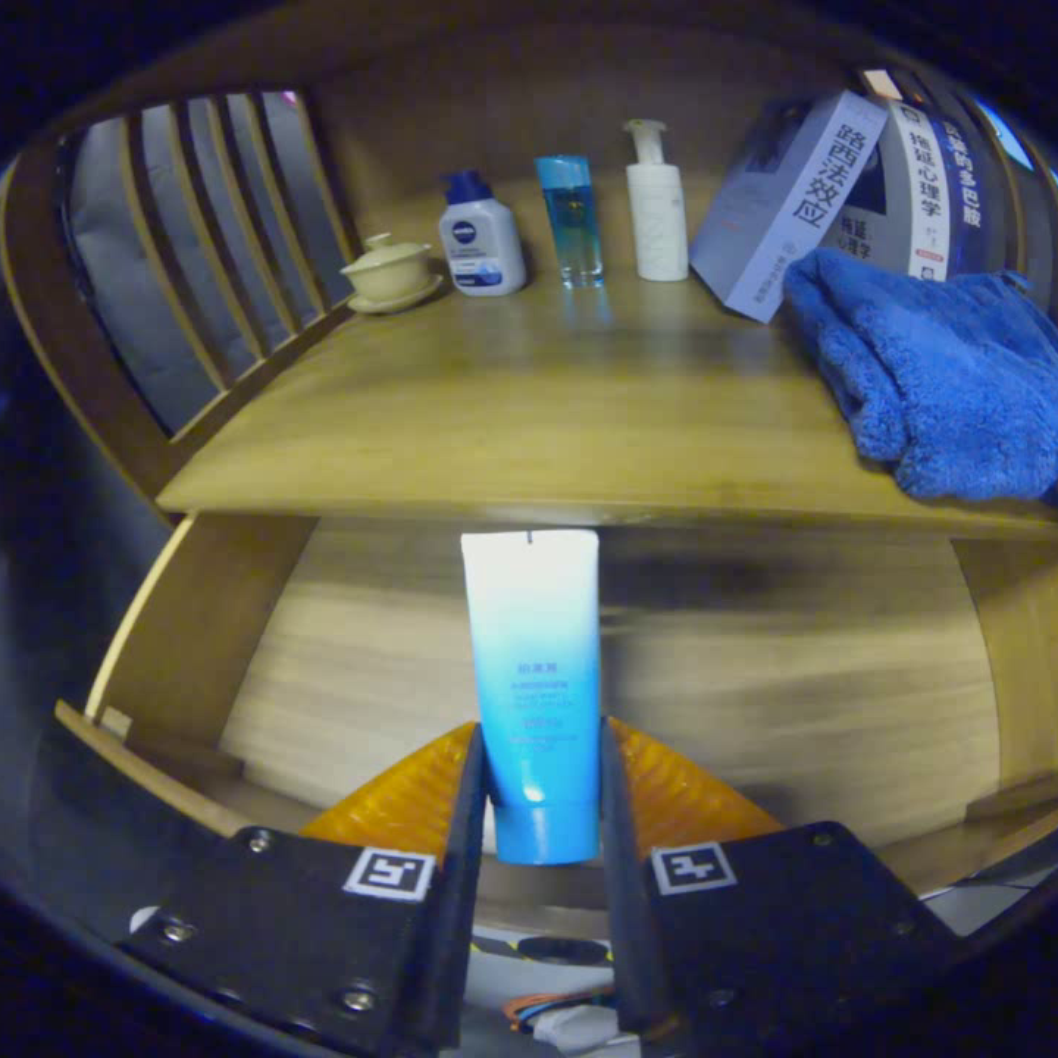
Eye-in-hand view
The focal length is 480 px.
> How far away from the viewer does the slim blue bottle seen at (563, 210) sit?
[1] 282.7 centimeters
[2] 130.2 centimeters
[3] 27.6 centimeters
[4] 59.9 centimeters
3
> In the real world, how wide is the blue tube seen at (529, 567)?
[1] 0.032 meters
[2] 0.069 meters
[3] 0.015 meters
1
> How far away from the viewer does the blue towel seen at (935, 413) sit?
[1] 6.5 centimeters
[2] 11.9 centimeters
2
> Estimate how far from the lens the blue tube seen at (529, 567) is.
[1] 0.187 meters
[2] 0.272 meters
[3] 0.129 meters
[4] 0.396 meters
3
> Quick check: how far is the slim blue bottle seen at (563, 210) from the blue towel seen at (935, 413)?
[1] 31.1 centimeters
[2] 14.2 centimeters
1
